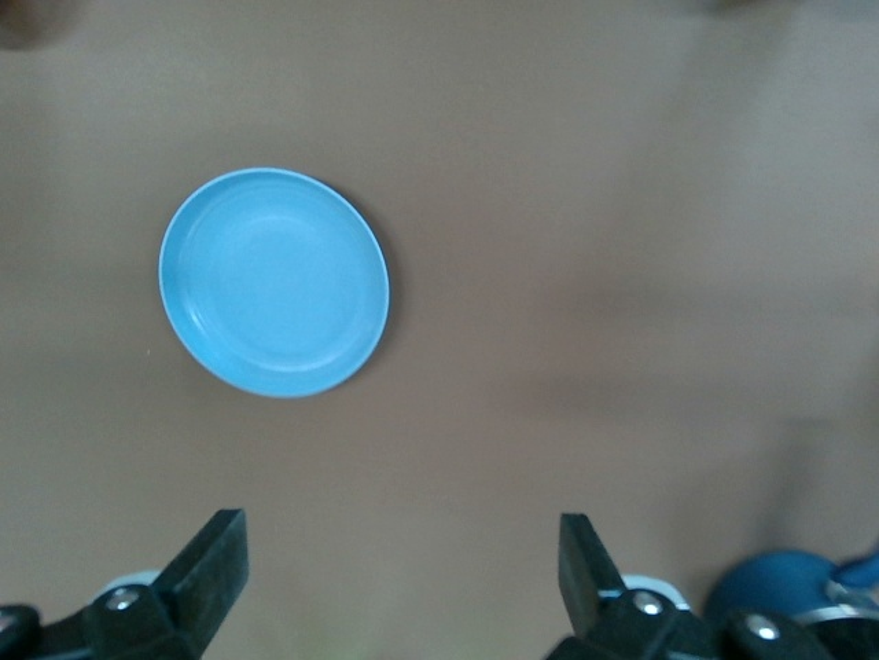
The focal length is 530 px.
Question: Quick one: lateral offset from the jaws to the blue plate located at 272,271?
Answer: It's 5.4 in to the left.

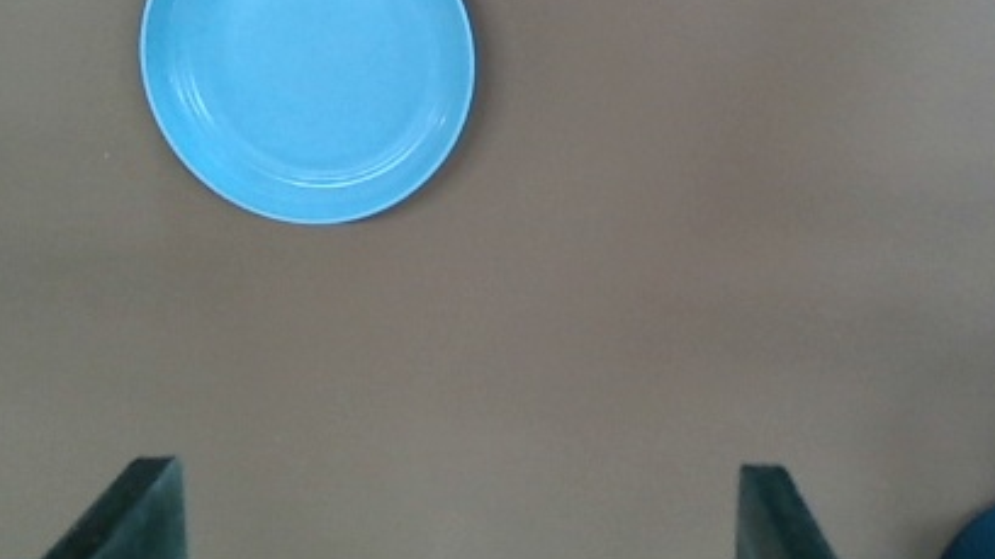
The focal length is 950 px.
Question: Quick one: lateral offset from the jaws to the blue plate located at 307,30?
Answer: It's 4.8 in to the left.

